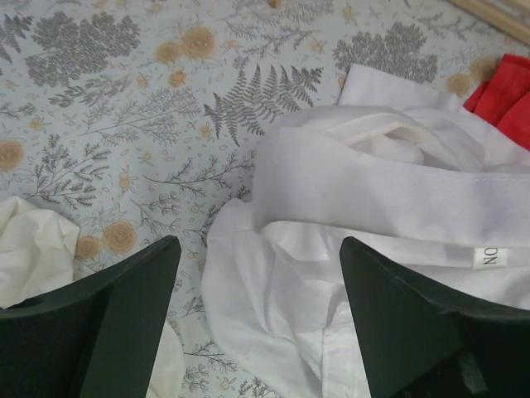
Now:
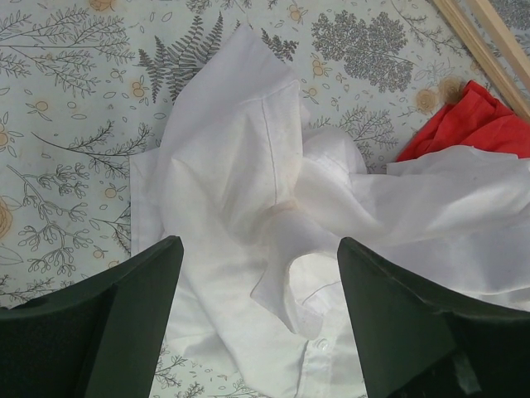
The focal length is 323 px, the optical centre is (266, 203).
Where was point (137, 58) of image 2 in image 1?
[203, 111]
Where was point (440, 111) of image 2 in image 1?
[477, 90]
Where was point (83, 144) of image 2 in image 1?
[174, 177]
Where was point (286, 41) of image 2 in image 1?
[312, 70]
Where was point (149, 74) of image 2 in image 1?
[212, 119]
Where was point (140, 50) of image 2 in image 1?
[204, 104]
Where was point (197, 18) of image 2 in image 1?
[241, 72]
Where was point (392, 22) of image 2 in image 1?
[408, 27]
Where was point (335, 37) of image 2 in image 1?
[355, 55]
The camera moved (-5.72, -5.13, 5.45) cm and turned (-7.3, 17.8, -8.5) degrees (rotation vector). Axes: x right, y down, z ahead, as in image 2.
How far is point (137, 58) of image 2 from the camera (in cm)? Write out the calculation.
Match in image 1: (203, 111)
Lens distortion: small
Corrected for the turn = (203, 111) rotated by (7.3, -17.8, 8.5) degrees = (103, 32)
Shift in x = 103 - 137 = -34 px
Pixels from centre = 103 - 266 = -163 px
Depth = (focal length · move right - pixels from centre · move ahead) / shift = (323 · (-5.72) - (-163) · 5.45) / (-34) = (-1847.56 - (-888.35)) / (-34) = -959.21 / (-34) = 28.2 cm
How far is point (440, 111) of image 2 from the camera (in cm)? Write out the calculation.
Match in image 1: (477, 90)
Lens distortion: small
Corrected for the turn = (477, 90) rotated by (7.3, -17.8, 8.5) degrees = (376, 84)
Shift in x = 376 - 440 = -64 px
Pixels from centre = 376 - 266 = 110 px
Depth = (focal length · move right - pixels from centre · move ahead) / shift = (323 · (-5.72) - 110 · 5.45) / (-64) = (-1847.56 - 599.5) / (-64) = -2447.06 / (-64) = 38.2 cm
